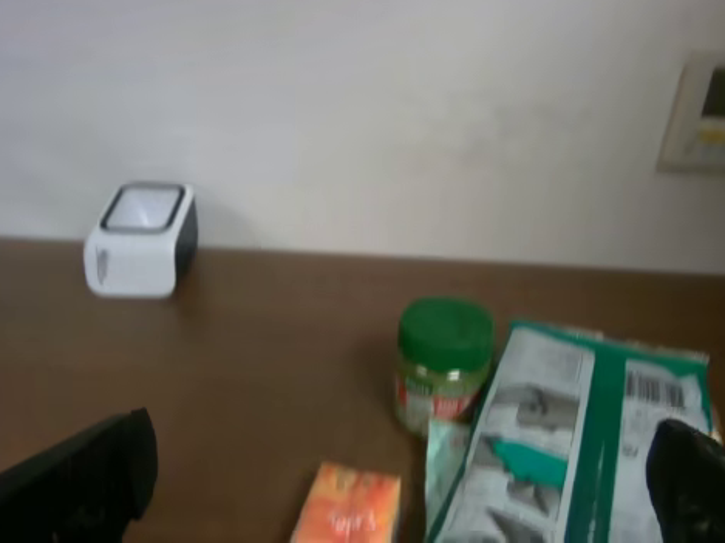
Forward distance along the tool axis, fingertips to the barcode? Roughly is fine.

8 inches

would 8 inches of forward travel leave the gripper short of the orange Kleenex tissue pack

No

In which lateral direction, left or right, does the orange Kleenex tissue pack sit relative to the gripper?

Left

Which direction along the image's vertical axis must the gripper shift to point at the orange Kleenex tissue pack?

Down

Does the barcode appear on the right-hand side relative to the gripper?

Yes

